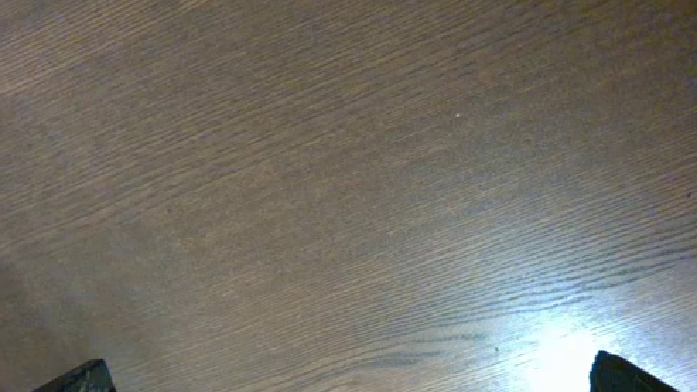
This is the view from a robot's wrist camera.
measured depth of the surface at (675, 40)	292 mm.
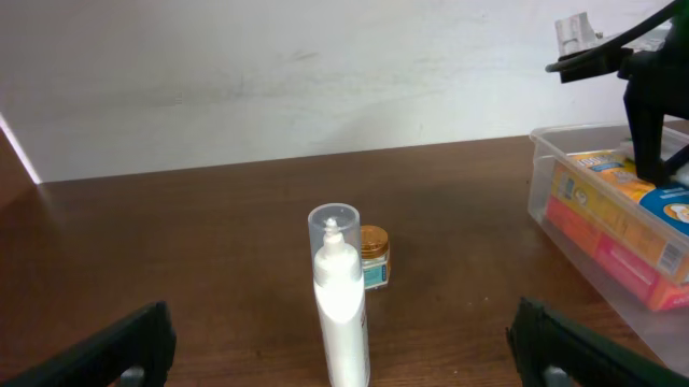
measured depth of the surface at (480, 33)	547 mm.
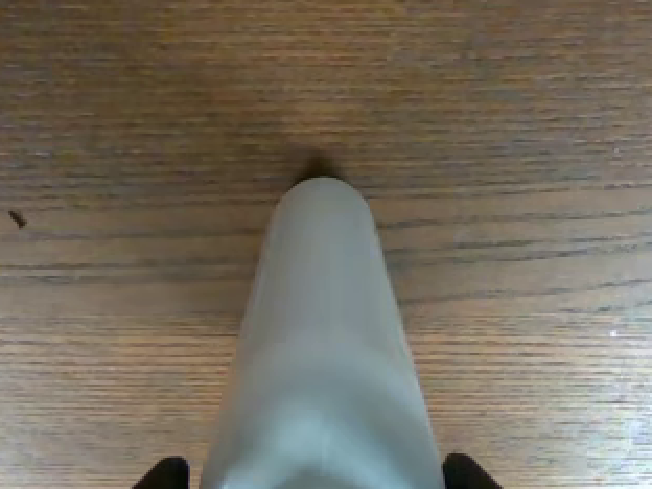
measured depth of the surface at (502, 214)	170 mm.
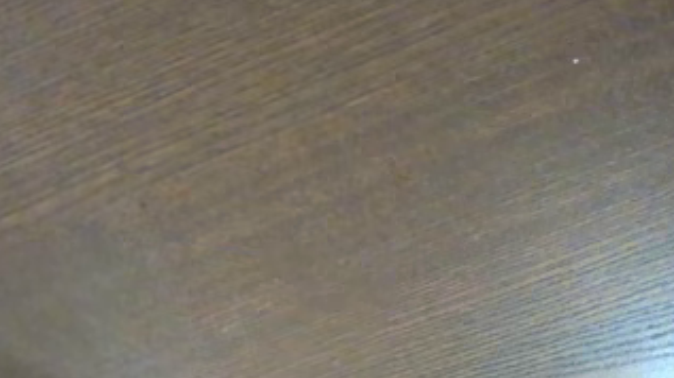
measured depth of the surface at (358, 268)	311 mm.
